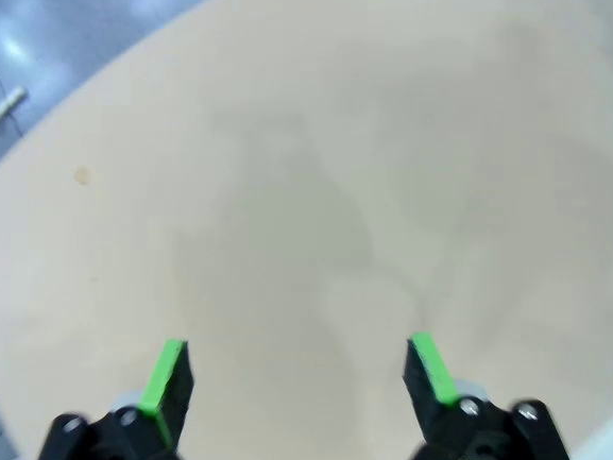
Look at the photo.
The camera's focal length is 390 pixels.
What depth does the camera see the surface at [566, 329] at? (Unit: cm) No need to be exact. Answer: 28
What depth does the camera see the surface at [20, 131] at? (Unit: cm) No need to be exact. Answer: 138
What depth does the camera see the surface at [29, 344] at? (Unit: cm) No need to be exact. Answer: 32
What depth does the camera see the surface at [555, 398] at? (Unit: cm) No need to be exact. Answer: 27
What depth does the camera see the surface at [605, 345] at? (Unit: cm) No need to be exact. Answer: 28
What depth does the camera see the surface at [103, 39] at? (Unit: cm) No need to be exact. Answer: 141
